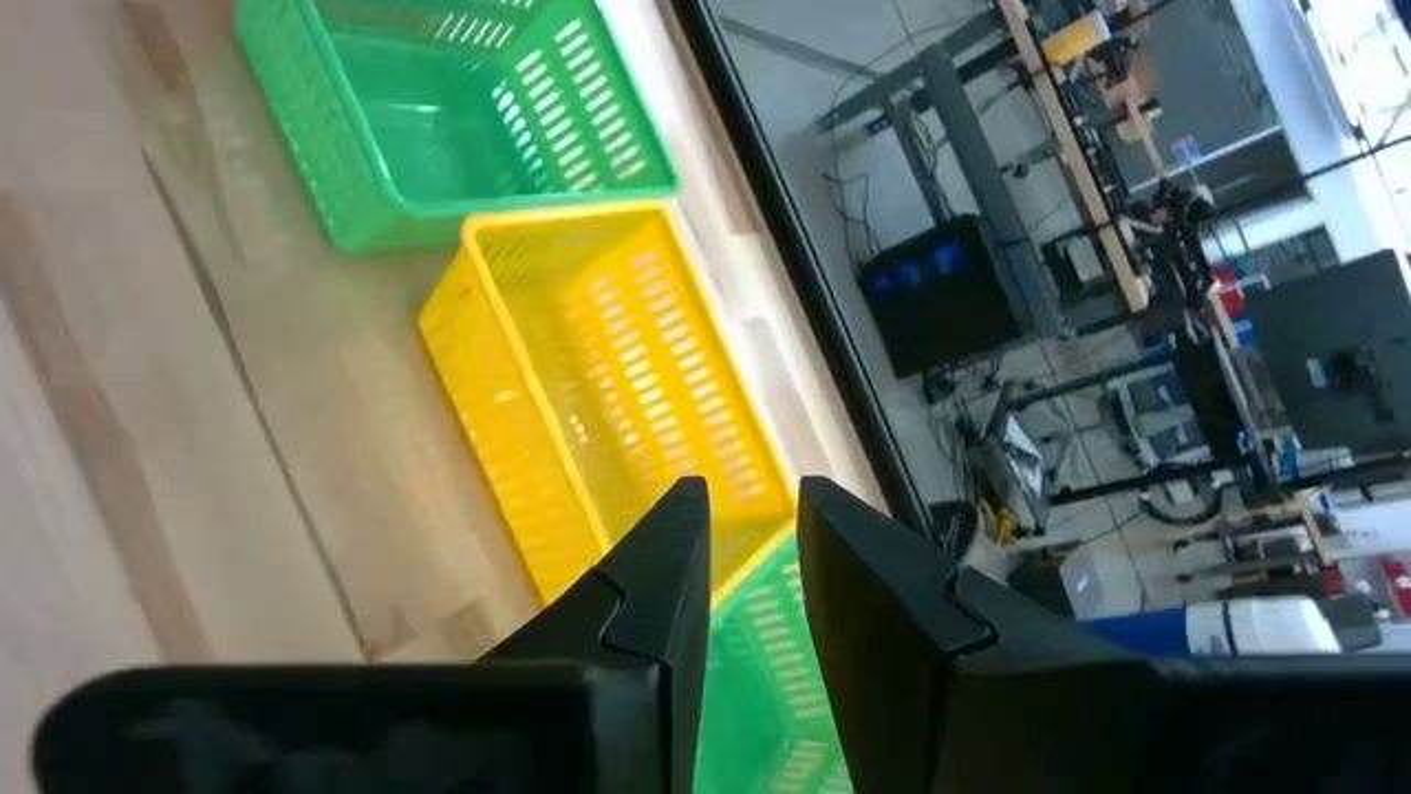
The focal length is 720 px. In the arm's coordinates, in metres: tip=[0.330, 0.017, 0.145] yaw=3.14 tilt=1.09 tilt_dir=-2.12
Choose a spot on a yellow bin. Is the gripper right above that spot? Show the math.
Yellow bin: at (596, 376)
Going straight down, the gripper lands at: (348, 641)
Gap right in the picture ~ 0.083 m
Gap up in the picture ~ 0.125 m
Picture right, in the arm's axes = (cos(yaw), sin(yaw)) = (cos(3.14), sin(3.14)) = (-1.000, 0.002)
Picture up, in the arm's axes = (-sin(yaw), cos(yaw)) = (-0.002, -1.000)
Move = gap right * picture right + gap up * picture up = 0.083 * (-1.000, 0.002) + 0.125 * (-0.002, -1.000) = (-0.083, -0.125) m
Target = tip + move = (0.330, 0.017) + (-0.083, -0.125) = (0.247, -0.108) m
Distance to move = sqrt((-0.083)**2 + (-0.125)**2) = 0.150 m
Lined up (within 0.02 m)? 0.150 >= 0.02, so no
